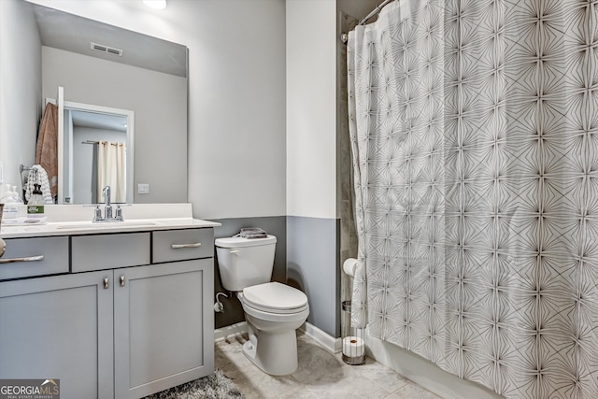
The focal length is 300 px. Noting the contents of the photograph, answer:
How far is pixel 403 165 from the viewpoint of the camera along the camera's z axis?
1.62 metres

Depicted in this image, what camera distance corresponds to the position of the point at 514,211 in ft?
3.86

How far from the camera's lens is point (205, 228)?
1643mm

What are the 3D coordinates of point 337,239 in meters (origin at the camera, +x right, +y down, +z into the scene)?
(0.26, 0.27, 2.04)

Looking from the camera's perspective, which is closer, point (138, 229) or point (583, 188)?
point (583, 188)

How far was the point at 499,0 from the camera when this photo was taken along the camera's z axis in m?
1.21

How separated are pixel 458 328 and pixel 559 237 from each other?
574mm

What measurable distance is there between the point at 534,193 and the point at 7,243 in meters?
2.03

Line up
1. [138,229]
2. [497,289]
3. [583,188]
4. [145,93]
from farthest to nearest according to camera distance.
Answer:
[145,93] > [138,229] > [497,289] > [583,188]

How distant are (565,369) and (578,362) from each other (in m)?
0.05

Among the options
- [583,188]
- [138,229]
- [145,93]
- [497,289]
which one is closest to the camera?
[583,188]

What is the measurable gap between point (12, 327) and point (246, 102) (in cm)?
182

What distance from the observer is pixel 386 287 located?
1704mm

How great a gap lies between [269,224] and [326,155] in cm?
74

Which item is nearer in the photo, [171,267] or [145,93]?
[171,267]

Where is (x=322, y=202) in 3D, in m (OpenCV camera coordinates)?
(0.17, 0.02, 2.14)

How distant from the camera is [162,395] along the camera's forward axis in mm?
1543

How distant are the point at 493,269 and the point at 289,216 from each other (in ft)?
5.00

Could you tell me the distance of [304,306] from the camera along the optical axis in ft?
5.73

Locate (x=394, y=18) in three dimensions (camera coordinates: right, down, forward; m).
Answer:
(0.52, -0.99, 1.65)

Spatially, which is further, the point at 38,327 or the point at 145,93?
the point at 145,93

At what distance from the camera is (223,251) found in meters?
2.01

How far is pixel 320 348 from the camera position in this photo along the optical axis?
6.85 ft
